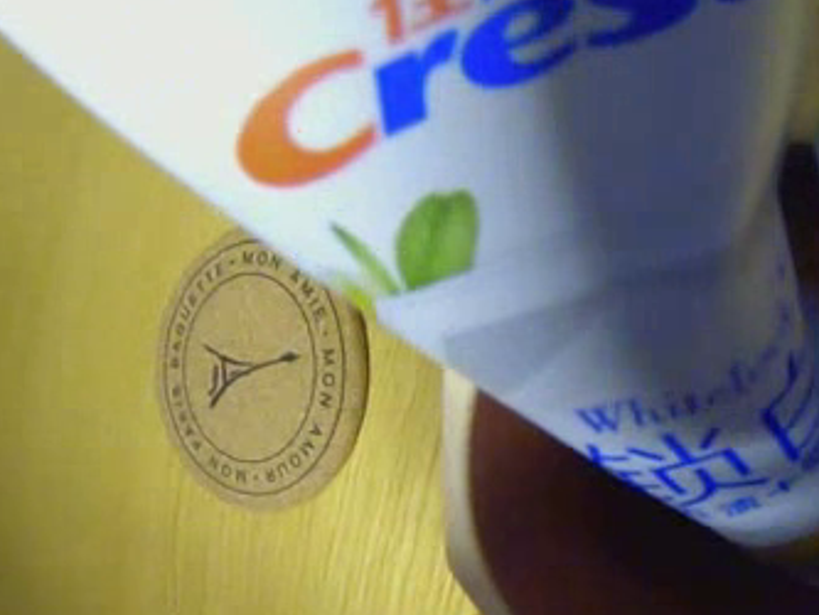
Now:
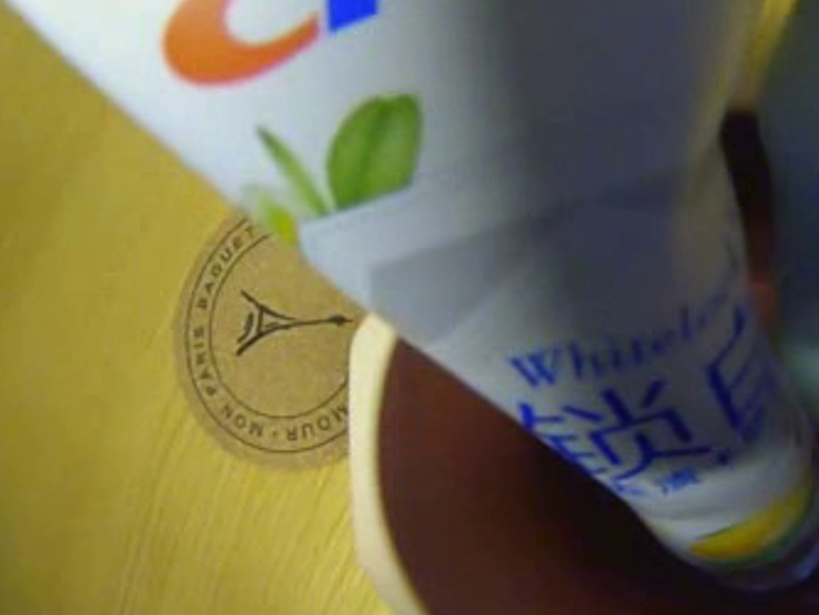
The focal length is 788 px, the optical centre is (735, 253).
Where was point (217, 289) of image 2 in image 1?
[184, 347]
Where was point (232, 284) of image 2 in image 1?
[195, 340]
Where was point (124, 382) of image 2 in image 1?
[128, 449]
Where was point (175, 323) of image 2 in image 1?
[156, 387]
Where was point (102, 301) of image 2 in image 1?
[94, 375]
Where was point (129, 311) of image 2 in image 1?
[117, 380]
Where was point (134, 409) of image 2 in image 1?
[141, 473]
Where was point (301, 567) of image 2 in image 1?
[312, 601]
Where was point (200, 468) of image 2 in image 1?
[207, 520]
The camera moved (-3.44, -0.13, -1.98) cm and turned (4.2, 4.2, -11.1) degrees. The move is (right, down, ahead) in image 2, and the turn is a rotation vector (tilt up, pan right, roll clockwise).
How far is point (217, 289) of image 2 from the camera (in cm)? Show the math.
In image 1: (184, 347)
Lens distortion: too large to triangulate
Depth by eye ≈ 22.3 cm
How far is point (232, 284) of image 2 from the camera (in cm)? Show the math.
In image 1: (195, 340)
Lens distortion: too large to triangulate
Depth by eye ≈ 22.3 cm
